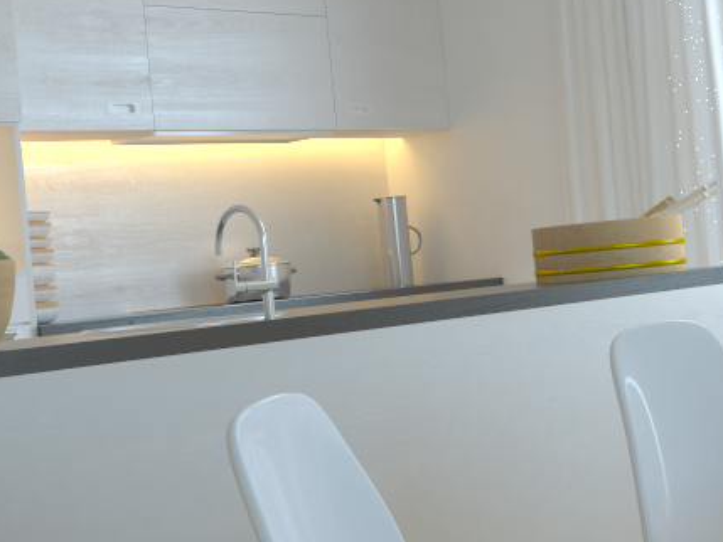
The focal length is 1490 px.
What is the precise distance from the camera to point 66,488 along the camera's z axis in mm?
2349

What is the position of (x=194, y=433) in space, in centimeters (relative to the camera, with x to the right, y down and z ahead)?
(-28, 27, 252)

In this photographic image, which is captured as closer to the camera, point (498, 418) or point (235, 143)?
point (498, 418)

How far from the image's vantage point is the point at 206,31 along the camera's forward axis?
509 cm

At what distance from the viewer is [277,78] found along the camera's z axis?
5.29m

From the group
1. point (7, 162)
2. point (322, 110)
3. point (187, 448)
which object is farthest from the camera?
point (322, 110)

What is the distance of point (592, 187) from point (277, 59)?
1209 millimetres

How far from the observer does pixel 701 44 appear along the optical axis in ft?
16.2

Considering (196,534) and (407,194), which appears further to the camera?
(407,194)

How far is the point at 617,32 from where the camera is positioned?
16.8 ft

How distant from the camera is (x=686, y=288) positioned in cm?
348

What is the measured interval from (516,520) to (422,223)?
307cm

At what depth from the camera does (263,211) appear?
5.71m

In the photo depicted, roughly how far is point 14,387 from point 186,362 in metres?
0.32

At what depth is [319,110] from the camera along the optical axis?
17.7 ft

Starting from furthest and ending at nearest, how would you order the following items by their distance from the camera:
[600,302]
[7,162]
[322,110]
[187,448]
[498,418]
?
[322,110], [7,162], [600,302], [498,418], [187,448]

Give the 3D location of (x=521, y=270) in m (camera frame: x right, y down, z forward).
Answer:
(0.61, 0.00, 5.64)

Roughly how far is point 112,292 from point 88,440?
114 inches

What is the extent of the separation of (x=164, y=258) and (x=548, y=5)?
5.51ft

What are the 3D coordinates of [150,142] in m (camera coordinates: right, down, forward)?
(-0.74, -0.45, 5.23)

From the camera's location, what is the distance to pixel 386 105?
5.64 metres

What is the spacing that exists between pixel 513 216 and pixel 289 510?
4230 millimetres
